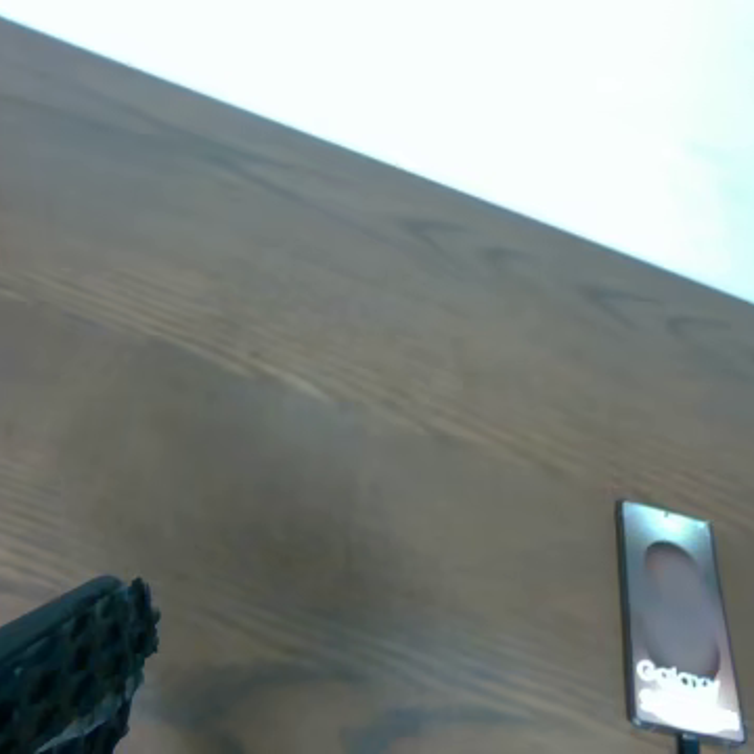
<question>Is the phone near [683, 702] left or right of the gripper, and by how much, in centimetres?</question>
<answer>Right 13.4 centimetres.</answer>
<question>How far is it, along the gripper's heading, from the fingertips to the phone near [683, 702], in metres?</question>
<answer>Roughly 0.219 metres.</answer>
